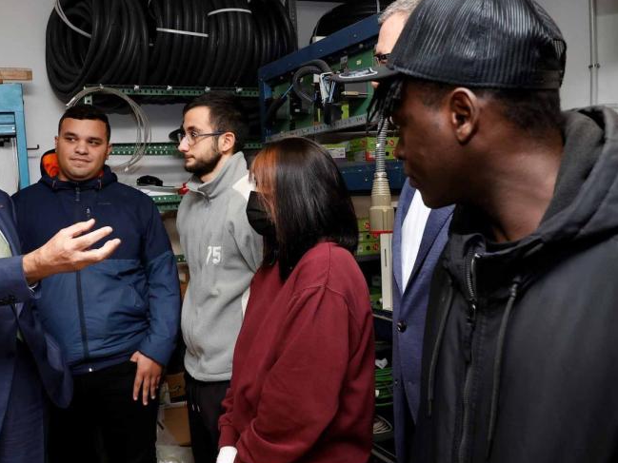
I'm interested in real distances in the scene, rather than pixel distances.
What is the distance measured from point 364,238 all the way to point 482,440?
1.89 m

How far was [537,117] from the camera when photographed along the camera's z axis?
821 millimetres

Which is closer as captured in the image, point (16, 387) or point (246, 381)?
point (246, 381)

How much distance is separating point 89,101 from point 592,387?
3.17m

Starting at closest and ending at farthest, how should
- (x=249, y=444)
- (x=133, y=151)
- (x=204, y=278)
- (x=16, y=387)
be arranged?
(x=249, y=444) → (x=16, y=387) → (x=204, y=278) → (x=133, y=151)

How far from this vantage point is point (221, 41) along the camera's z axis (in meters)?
3.41

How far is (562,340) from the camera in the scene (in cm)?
74

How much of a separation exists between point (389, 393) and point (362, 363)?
1121 mm

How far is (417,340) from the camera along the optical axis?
1.39 m

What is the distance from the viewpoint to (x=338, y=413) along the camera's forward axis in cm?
152

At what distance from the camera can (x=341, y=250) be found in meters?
1.60

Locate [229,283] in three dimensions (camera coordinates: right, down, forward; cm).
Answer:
(-30, 20, 233)

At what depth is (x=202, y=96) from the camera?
9.14 feet

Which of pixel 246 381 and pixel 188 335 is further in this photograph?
pixel 188 335

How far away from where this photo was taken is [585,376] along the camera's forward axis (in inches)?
27.7

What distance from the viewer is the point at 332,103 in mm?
2637

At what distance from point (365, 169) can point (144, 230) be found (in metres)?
1.05

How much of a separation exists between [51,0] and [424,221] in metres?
3.15

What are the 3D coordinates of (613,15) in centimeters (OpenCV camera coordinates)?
(136, -97, 292)

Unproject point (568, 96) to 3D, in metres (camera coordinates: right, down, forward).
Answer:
(1.26, -0.66, 3.14)

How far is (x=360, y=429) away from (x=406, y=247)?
0.46 m

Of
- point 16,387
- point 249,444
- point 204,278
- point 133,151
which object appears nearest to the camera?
point 249,444

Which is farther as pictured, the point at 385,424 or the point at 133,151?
the point at 133,151
